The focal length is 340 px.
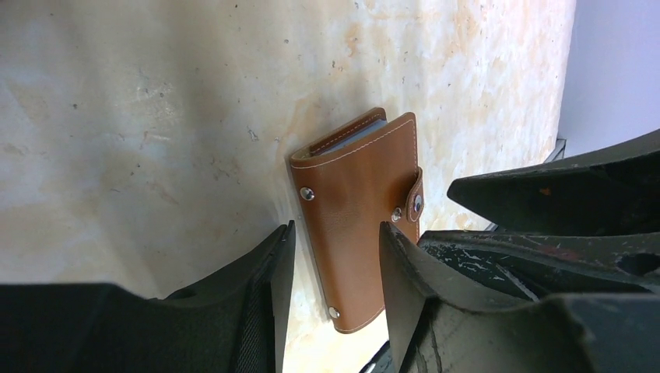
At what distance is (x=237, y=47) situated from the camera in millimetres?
119

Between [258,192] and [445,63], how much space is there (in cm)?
17.0

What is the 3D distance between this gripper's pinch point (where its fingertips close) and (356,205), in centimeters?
1.8

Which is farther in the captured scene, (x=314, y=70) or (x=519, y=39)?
(x=519, y=39)

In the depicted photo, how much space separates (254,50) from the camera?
125 millimetres

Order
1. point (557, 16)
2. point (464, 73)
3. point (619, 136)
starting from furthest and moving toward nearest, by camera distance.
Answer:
point (619, 136), point (557, 16), point (464, 73)

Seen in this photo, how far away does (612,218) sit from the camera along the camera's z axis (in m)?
0.14

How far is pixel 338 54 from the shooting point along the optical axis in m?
0.16

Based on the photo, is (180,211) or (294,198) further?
(294,198)

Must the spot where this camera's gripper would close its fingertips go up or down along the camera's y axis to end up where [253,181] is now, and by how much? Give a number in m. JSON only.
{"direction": "up", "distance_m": 0.021}

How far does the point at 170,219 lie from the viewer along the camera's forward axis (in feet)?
0.37

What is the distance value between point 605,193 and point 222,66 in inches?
6.19

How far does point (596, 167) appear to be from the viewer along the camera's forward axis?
0.13 meters

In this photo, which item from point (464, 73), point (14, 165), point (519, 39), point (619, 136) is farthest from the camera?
point (619, 136)

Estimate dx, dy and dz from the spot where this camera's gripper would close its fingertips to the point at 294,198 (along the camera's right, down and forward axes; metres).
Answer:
(-0.019, -0.014, 0.005)

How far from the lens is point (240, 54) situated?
0.396 feet

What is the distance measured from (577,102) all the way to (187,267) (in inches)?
26.97

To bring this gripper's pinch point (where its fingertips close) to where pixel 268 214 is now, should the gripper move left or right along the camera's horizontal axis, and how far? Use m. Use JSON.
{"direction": "left", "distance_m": 0.029}

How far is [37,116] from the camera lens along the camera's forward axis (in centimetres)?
8.4

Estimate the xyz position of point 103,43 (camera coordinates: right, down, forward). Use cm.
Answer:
(-6.3, -3.9, 9.1)

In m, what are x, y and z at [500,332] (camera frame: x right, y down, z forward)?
(0.021, 0.019, 0.043)

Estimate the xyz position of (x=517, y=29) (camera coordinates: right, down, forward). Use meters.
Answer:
(0.181, -0.156, 0.331)

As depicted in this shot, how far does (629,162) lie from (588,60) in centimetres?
55.7

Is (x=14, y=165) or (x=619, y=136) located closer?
(x=14, y=165)

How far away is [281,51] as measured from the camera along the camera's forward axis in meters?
0.13

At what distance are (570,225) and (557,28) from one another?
41.5 cm
